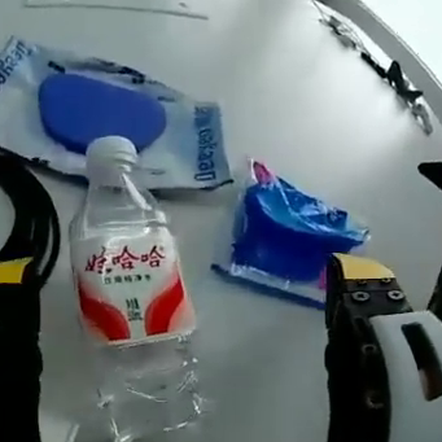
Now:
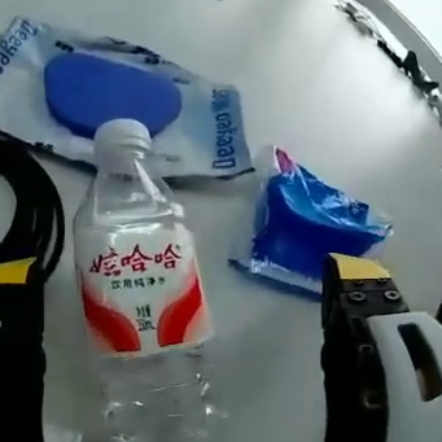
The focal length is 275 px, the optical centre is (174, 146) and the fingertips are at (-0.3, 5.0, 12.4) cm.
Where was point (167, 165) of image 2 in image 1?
[153, 178]
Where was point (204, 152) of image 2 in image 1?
[186, 165]
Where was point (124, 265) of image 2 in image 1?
[115, 264]
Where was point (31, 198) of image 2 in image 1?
[29, 209]
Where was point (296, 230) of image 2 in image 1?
[275, 236]
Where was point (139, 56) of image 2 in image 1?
[126, 76]
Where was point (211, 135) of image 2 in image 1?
[194, 150]
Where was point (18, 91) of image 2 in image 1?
[15, 109]
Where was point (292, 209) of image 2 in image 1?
[270, 217]
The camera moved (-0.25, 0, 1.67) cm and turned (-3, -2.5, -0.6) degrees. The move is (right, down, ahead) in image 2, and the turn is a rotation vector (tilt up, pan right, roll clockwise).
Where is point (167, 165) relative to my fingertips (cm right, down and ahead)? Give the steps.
Same point in image 1: (153, 178)
Lens distortion: small
Without the rotation = (153, 178) rotated by (3, 2.5, 0.6) degrees = (165, 163)
Shift in x = 165 − 167 = -2 px, too small to triangulate
Depth ≈ 18.8 cm
Right of the camera = (x − centre x) × depth ÷ focal length = (167 − 174) × 18.8 ÷ 275 = -0.5 cm
Down from the camera = (y − centre y) × depth ÷ focal length = (165 − 146) × 18.8 ÷ 275 = 1.3 cm
Offset = (right, down, depth) − fingertips = (-0.5, 1.3, 18.8) − (-0.3, 5.0, 12.4) = (-0.2, -3.7, 6.4) cm
Would the fingertips close on that exact spot? no
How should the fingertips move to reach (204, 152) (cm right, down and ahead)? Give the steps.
Same point in image 1: (186, 165)
Lens distortion: small
Without the rotation = (186, 165) rotated by (3, 2.5, 0.6) degrees = (198, 151)
Shift in x = 198 − 204 = -6 px, too small to triangulate
Depth ≈ 19.4 cm
Right of the camera = (x − centre x) × depth ÷ focal length = (204 − 174) × 19.4 ÷ 275 = 2.1 cm
Down from the camera = (y − centre y) × depth ÷ focal length = (152 − 146) × 19.4 ÷ 275 = 0.4 cm
Offset = (right, down, depth) − fingertips = (2.1, 0.4, 19.4) − (-0.3, 5.0, 12.4) = (2.4, -4.6, 7.0) cm
Would the fingertips close on that exact spot? no
